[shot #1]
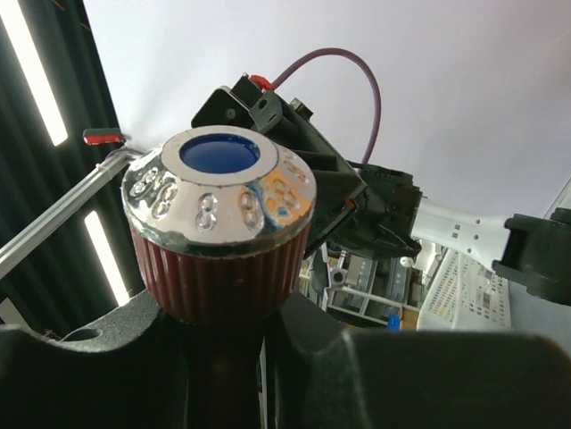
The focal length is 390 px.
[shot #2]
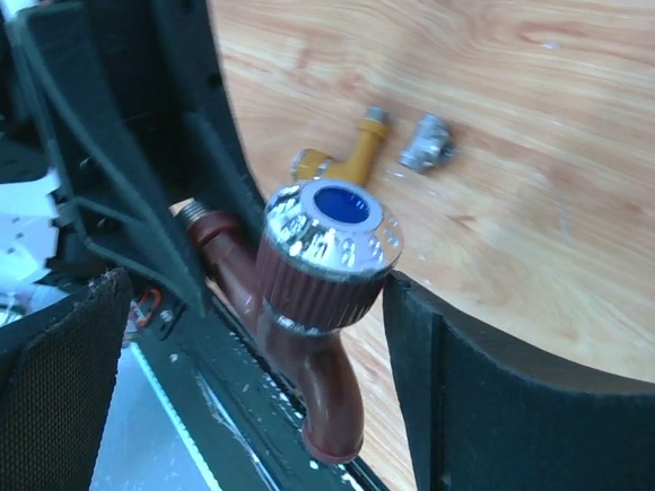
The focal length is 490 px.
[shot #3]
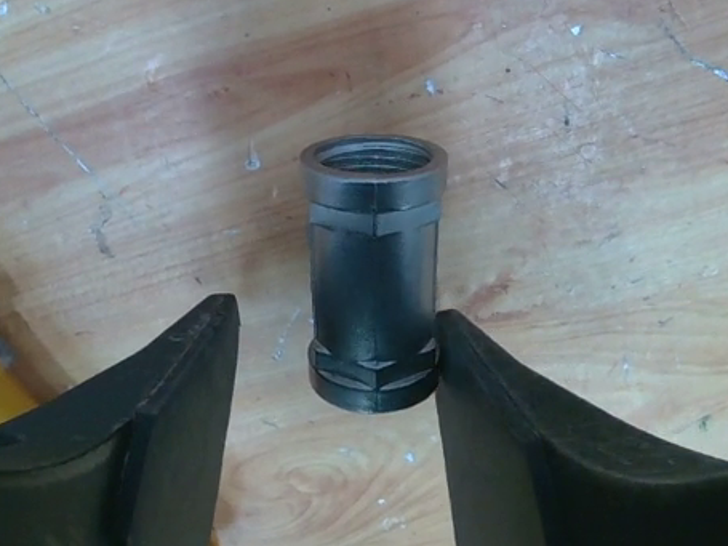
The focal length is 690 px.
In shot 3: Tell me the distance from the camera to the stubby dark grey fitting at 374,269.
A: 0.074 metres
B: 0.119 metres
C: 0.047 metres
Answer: B
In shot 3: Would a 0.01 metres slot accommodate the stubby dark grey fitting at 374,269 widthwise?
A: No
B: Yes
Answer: A
